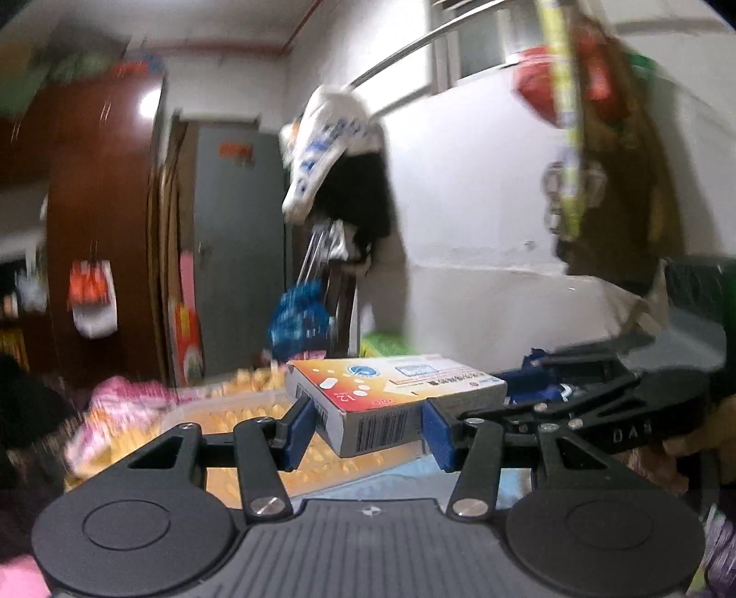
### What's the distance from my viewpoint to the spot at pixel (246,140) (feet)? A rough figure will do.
~7 feet.

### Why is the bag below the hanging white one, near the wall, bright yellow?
It isn't yellow; it's blue.

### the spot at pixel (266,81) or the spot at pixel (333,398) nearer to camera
The spot at pixel (333,398).

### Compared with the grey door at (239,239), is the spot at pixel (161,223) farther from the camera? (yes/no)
No.

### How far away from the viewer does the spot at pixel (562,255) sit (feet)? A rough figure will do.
~2 feet.

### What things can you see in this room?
There's a black gripper holding a small carton, a plastic tub, a grey door, a tall brown cupboard, and various bags and clothes.

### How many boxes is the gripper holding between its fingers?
It is holding one box.

